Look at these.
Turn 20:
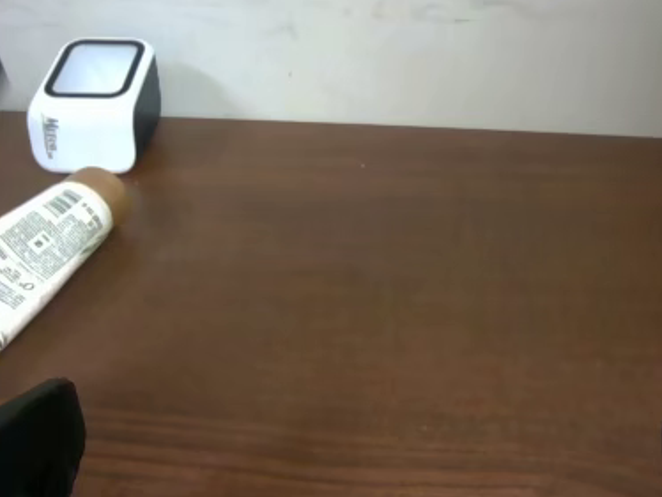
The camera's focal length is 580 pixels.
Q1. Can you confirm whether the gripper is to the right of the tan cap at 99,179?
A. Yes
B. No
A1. A

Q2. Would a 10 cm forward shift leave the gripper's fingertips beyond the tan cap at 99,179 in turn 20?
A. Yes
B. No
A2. B

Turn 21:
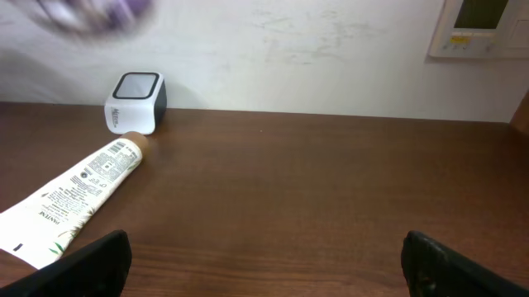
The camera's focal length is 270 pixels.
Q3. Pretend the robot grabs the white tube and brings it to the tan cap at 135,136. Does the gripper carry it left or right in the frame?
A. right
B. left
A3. A

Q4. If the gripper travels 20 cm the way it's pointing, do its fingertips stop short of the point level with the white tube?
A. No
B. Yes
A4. A

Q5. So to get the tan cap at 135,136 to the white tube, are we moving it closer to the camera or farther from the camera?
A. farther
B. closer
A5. B

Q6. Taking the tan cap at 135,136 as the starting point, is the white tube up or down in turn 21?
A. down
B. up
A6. A

